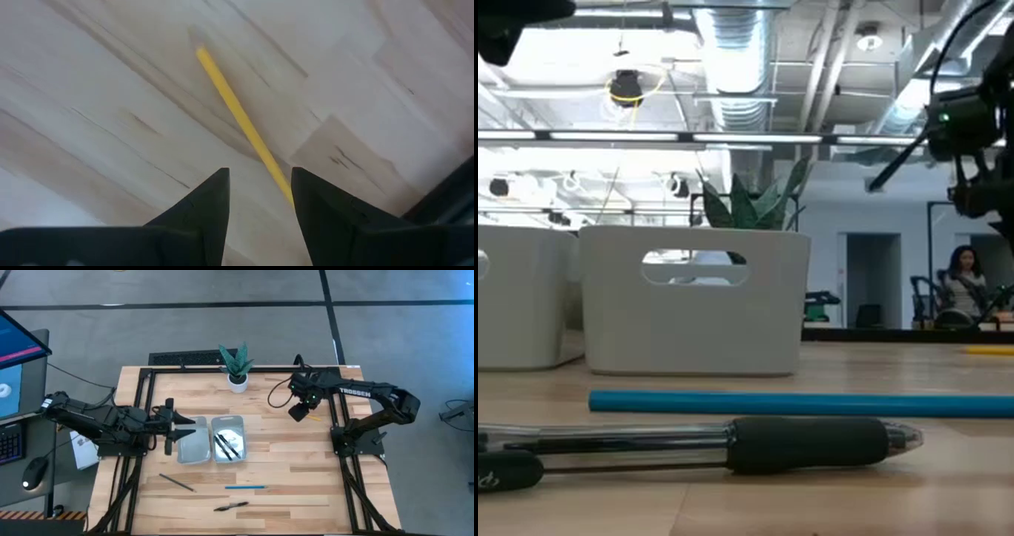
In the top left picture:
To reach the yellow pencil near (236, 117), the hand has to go left.
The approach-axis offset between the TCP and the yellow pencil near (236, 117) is 6.4 centimeters.
